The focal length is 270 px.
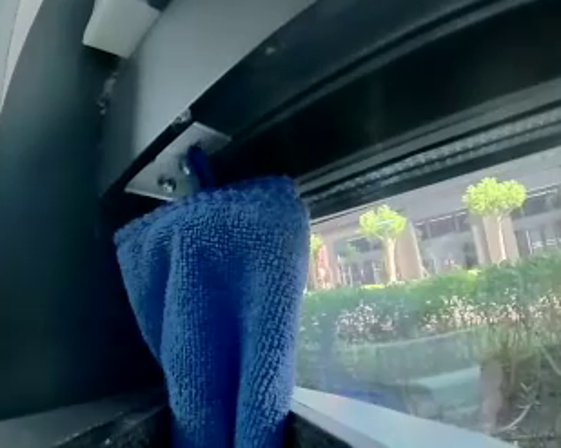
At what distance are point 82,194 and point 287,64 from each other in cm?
10.4

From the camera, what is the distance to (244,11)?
6.4cm

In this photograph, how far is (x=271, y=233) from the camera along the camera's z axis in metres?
0.079

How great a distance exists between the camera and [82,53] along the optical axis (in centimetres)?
10.5

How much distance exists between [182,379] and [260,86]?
0.086 m

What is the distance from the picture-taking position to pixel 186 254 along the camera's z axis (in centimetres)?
7.6

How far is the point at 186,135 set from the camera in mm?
94

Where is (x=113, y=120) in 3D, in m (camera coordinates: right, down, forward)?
(-0.076, -0.051, 0.110)

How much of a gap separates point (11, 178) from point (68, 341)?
2.73 inches

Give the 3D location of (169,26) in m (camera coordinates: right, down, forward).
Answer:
(-0.039, -0.077, 0.089)

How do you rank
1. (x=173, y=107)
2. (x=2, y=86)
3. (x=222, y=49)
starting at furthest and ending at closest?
(x=2, y=86) → (x=173, y=107) → (x=222, y=49)

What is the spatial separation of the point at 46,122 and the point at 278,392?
0.136 meters

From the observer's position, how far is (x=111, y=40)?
0.106 m

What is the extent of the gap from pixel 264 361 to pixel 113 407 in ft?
0.169

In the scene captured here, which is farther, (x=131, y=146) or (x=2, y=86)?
(x=2, y=86)

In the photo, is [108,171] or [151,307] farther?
[108,171]

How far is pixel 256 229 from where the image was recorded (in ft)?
0.259

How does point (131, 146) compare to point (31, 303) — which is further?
point (131, 146)

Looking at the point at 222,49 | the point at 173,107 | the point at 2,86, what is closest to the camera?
the point at 222,49

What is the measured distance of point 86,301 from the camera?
3.42 inches

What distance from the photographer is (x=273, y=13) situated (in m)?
0.058

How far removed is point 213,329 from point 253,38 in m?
0.077

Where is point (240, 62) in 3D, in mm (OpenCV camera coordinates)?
(-9, -41, 64)
